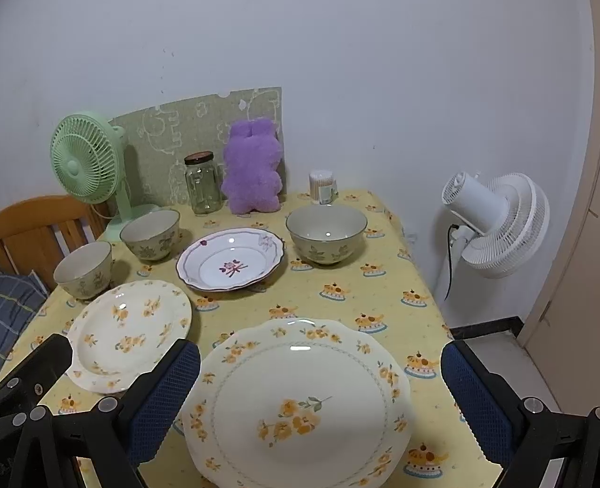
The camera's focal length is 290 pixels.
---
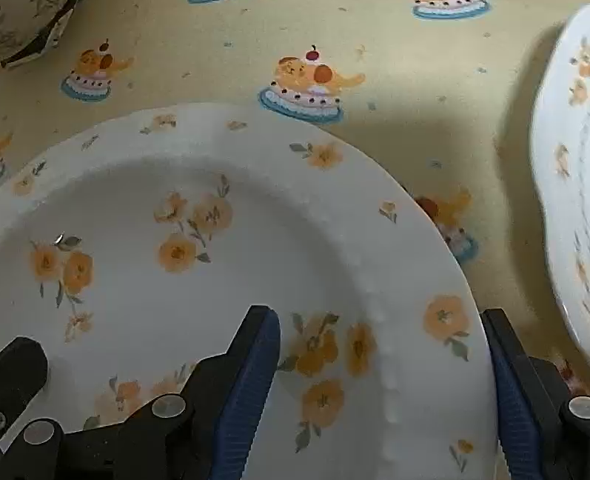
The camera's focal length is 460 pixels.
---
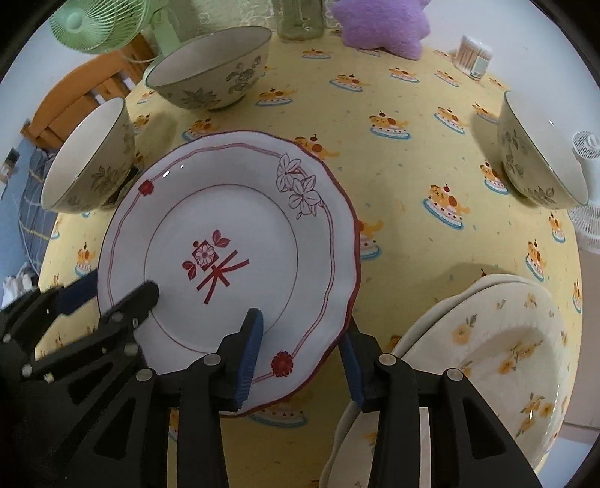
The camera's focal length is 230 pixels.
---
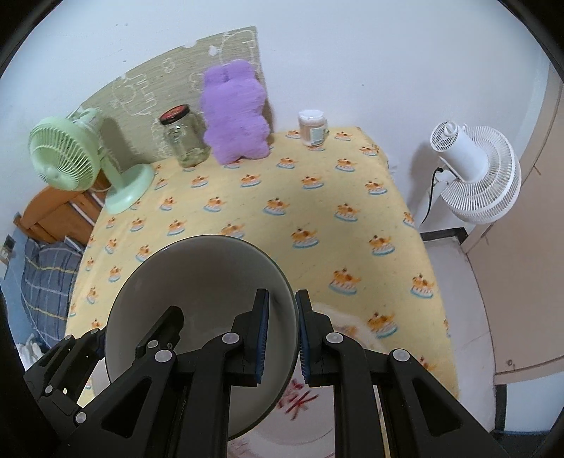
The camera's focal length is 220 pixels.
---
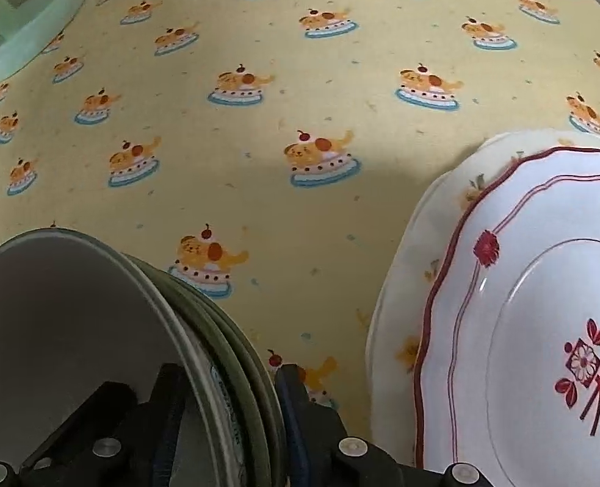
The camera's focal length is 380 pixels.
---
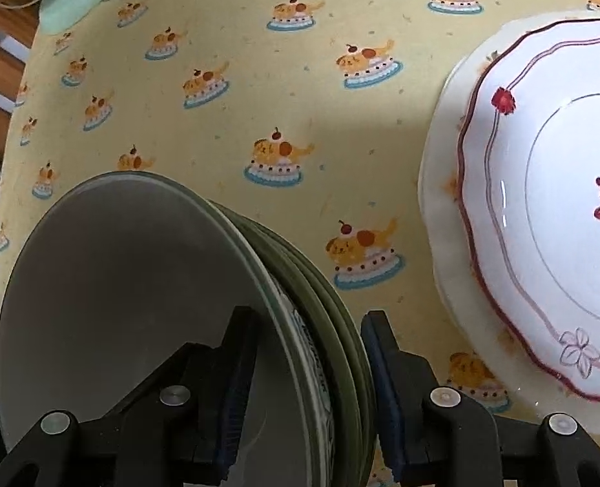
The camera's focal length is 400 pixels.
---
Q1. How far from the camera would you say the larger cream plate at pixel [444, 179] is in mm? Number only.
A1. 152

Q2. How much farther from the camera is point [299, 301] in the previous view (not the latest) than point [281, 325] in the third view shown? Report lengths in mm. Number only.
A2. 51

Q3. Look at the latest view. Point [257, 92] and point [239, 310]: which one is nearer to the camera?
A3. point [239, 310]

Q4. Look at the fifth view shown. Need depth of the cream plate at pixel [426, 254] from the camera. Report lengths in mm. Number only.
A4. 126

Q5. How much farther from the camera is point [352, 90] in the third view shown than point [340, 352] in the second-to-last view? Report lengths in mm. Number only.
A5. 27

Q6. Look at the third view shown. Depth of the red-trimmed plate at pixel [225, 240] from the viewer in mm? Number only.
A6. 143

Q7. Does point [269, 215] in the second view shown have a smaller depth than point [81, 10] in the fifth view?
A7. Yes

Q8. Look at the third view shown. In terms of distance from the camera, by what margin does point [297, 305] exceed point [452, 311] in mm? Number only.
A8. 29

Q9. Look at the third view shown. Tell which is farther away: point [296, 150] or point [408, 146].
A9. point [408, 146]

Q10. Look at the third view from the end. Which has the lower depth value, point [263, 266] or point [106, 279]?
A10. point [263, 266]

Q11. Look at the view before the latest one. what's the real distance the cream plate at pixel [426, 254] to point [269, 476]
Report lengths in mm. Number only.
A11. 87

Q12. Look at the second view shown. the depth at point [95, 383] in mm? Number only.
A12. 138

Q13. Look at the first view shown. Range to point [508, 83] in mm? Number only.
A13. 569

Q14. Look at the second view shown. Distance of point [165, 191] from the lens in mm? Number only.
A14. 131

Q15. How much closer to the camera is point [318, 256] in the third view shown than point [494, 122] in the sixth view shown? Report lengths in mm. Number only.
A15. 27

